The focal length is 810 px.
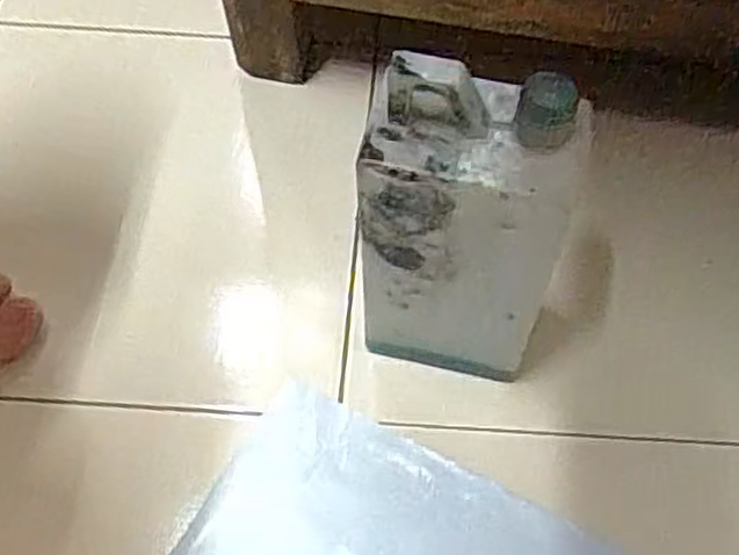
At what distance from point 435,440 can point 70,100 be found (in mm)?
441

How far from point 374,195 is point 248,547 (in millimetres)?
219

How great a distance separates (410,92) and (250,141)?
38.3 centimetres

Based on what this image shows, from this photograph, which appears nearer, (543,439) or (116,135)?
(543,439)

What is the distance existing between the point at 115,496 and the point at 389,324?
213 millimetres

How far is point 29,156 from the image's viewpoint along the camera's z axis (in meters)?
0.729

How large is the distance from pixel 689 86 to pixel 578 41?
9.7cm

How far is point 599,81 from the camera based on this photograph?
57.5cm

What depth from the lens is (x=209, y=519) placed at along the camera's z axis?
46.1 centimetres

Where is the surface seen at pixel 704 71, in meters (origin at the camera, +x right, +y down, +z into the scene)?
(0.239, -0.147, 0.565)

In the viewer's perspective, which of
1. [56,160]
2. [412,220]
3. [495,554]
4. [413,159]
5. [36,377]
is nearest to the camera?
[413,159]

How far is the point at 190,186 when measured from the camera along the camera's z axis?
73.3cm

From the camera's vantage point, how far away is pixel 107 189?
0.743m

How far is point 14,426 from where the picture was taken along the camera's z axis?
49.6 cm

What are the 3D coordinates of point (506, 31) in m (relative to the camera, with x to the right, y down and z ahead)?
(0.091, -0.164, 0.535)

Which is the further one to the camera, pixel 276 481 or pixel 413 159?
pixel 276 481

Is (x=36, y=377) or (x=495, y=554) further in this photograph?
(x=36, y=377)

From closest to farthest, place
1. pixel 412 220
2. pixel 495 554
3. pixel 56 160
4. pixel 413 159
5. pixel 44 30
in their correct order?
pixel 413 159 < pixel 412 220 < pixel 495 554 < pixel 44 30 < pixel 56 160

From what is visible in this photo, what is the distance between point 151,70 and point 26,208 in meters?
0.188

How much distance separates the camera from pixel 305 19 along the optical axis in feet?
1.846

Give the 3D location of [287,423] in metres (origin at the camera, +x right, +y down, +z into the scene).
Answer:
(-0.049, 0.087, 0.484)

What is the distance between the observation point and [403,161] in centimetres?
33.5

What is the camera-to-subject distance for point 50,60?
679mm
